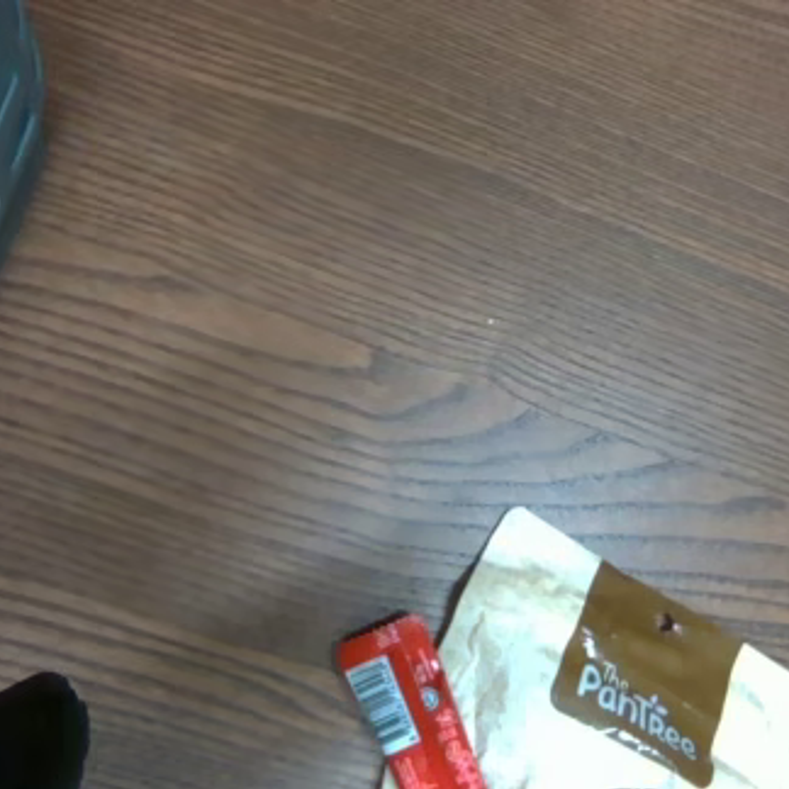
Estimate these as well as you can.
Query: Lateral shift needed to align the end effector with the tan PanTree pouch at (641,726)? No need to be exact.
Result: 6 cm right.
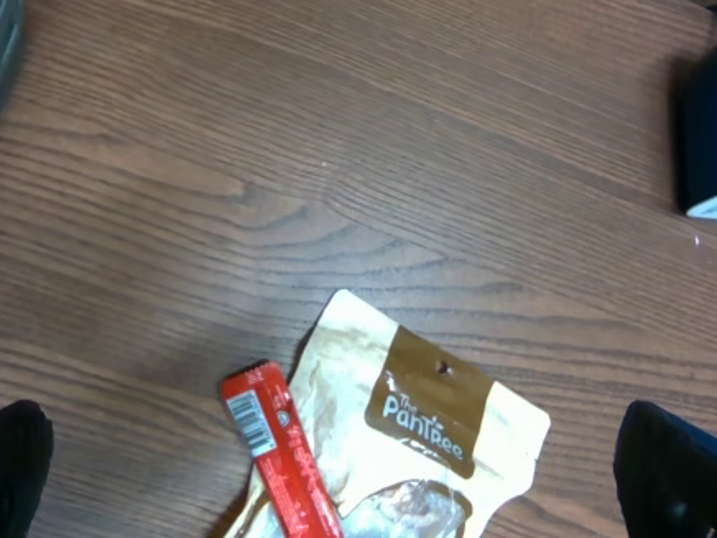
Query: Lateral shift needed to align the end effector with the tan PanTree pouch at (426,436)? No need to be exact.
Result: 6 cm right.
